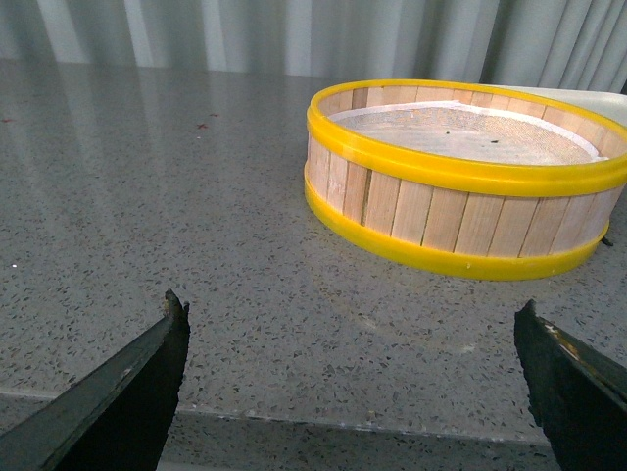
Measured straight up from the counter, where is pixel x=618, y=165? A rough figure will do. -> Approximately 6 cm
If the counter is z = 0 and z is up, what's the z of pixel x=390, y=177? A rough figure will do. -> Approximately 5 cm
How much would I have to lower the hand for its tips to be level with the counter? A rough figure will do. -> Approximately 6 cm
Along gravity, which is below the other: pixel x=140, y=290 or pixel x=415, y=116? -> Pixel x=140, y=290
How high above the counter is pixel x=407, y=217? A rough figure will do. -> Approximately 3 cm
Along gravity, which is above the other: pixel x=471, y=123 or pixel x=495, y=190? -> Pixel x=495, y=190
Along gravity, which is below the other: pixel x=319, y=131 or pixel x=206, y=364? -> Pixel x=206, y=364
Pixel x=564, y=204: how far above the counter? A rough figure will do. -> Approximately 5 cm
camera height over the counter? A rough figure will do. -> Approximately 13 cm
